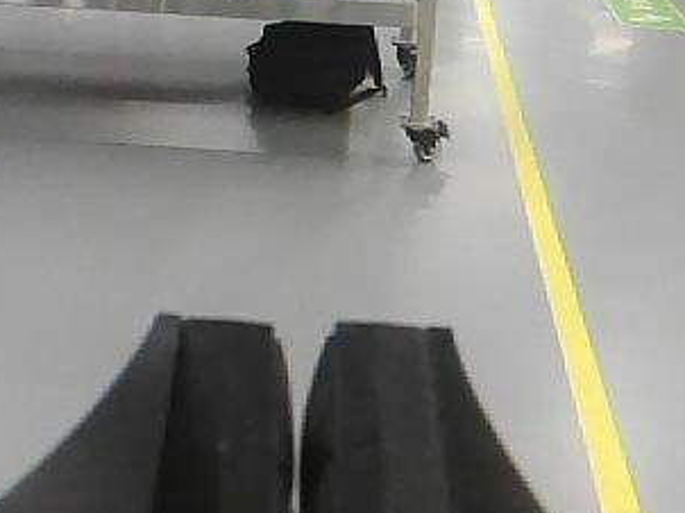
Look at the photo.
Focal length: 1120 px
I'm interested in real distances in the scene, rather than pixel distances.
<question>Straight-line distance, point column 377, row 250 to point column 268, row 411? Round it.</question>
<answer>7 feet</answer>
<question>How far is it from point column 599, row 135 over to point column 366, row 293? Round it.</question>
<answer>4 feet</answer>
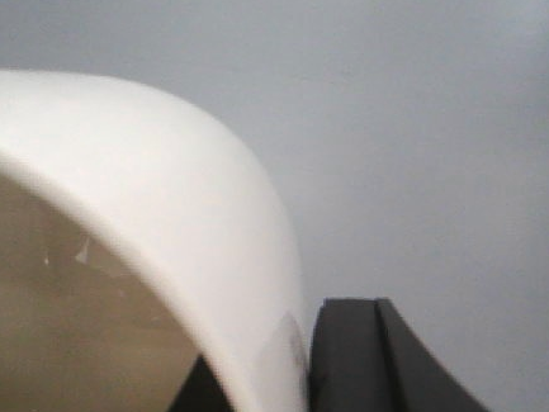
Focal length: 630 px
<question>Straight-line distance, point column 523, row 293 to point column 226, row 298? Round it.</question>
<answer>4 feet</answer>
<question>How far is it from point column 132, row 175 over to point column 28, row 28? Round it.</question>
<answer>6 feet</answer>
